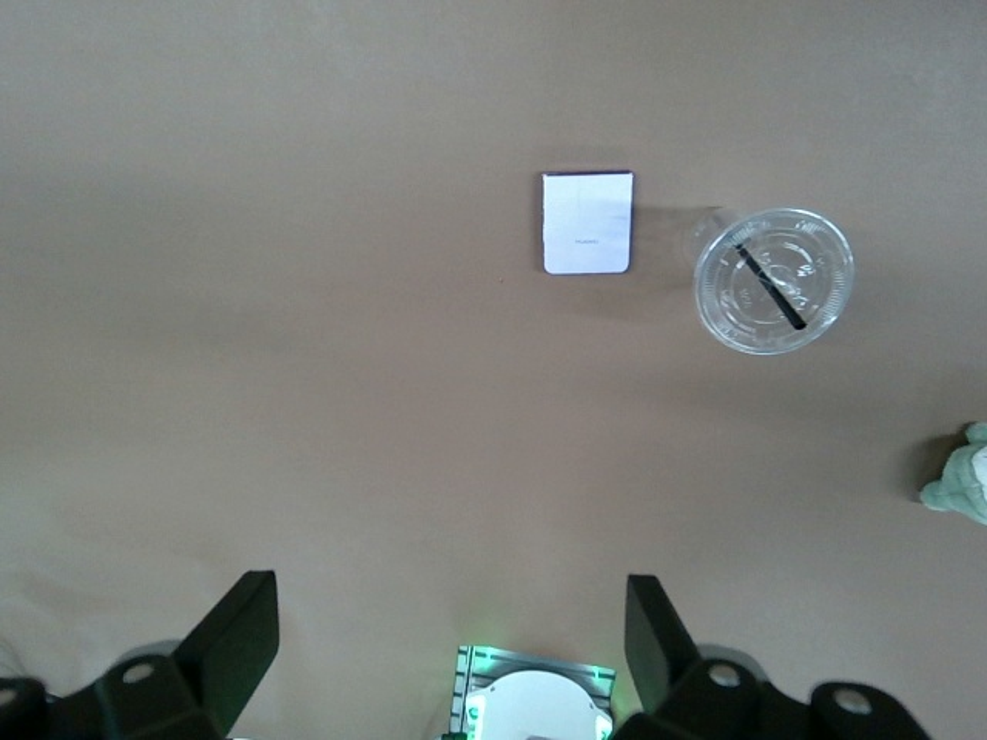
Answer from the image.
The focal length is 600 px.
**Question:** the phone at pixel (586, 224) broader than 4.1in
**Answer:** No

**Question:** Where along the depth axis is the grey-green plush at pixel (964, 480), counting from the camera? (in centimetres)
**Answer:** 52.8cm

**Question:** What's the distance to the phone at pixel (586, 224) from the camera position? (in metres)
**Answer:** 0.510m

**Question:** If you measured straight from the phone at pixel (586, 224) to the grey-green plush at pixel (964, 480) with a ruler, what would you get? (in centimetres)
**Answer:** 40.8cm

